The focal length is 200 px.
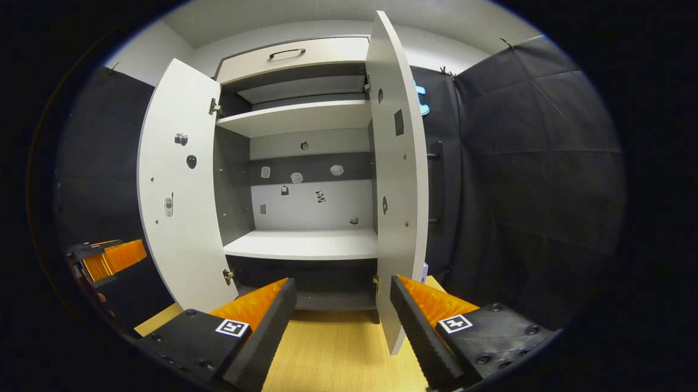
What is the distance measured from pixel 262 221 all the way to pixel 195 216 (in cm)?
32.6

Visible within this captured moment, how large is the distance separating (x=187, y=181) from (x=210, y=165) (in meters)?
0.104

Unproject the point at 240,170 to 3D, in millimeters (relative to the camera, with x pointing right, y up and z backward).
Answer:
(-373, 99, -582)

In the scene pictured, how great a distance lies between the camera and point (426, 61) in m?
0.842

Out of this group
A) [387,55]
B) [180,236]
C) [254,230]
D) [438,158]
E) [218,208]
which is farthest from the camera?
[438,158]

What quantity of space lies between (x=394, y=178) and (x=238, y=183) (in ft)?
1.731

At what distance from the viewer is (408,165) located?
0.687 feet

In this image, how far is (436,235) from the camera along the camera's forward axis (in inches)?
37.61

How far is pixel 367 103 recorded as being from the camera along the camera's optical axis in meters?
0.426

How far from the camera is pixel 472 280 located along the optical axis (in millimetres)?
786

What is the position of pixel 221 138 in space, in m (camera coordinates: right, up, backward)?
(-0.388, 0.201, -0.467)

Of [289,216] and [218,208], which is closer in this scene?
[218,208]

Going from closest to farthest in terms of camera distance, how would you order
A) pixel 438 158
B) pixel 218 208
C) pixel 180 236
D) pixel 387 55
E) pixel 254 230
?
pixel 387 55, pixel 180 236, pixel 218 208, pixel 254 230, pixel 438 158

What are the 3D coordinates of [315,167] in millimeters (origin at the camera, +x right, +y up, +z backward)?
(-114, 110, -647)

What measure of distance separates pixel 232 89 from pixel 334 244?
25.59 inches

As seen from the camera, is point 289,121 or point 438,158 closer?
point 289,121

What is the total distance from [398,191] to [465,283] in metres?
0.999

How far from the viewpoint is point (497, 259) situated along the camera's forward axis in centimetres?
66.0

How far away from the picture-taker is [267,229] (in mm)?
649

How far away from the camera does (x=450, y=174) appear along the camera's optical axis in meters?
0.917

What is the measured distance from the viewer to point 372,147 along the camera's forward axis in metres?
0.557

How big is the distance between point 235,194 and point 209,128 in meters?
0.256

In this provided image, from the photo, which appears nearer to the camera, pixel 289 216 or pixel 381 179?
pixel 381 179
